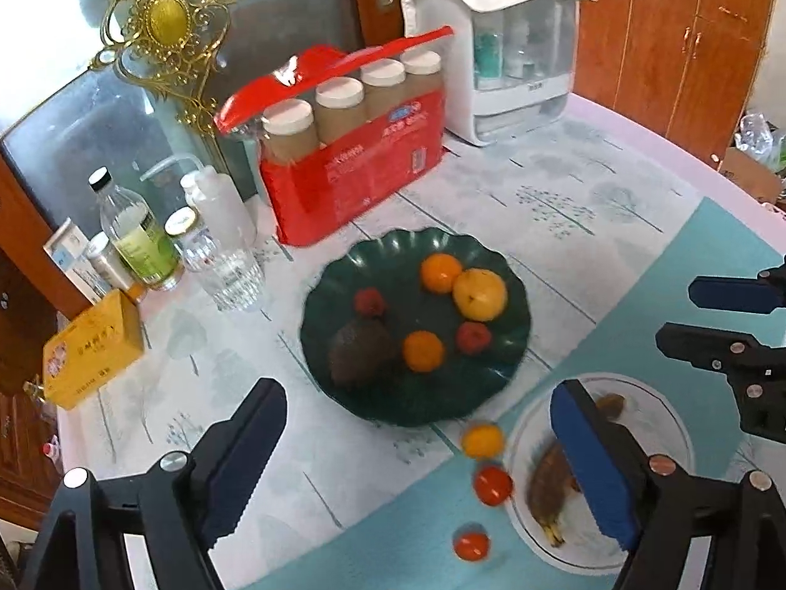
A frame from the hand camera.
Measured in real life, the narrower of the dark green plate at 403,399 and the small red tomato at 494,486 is the small red tomato.
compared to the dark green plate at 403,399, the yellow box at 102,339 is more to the left in this shot.
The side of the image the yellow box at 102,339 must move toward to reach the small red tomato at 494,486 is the right.
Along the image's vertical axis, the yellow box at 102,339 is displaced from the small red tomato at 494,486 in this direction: up.
